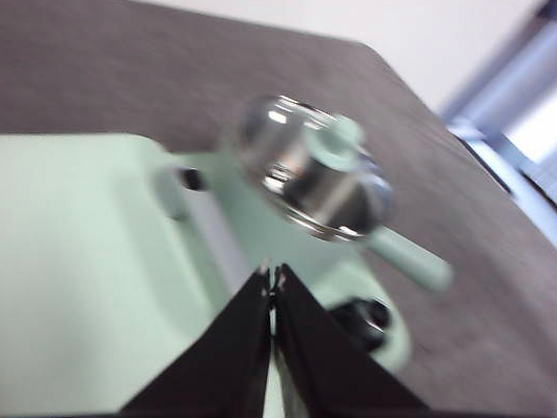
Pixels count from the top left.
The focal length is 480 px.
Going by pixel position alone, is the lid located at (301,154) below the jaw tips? no
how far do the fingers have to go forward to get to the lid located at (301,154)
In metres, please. 0.261 metres
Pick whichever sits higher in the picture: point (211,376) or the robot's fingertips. the robot's fingertips
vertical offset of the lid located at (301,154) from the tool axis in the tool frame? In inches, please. 2.2 inches down
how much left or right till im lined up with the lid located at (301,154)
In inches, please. 0.9 inches right
